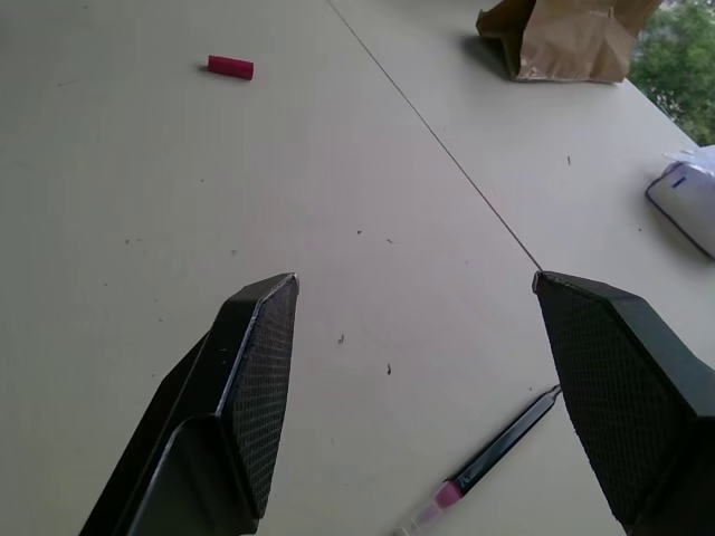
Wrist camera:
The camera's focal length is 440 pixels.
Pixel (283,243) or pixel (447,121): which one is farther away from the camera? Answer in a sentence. Ranking pixel (283,243) and pixel (447,121) by depth, the farther comes out as pixel (447,121).
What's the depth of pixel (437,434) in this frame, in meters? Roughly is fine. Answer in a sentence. The range from the camera to pixel (437,434) is 0.23 metres.
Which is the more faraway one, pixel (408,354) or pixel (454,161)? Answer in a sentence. Between pixel (408,354) and pixel (454,161), the one lying at greater depth is pixel (454,161).
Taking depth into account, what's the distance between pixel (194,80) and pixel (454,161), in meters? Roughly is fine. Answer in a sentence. Pixel (194,80) and pixel (454,161) are 0.21 metres apart.
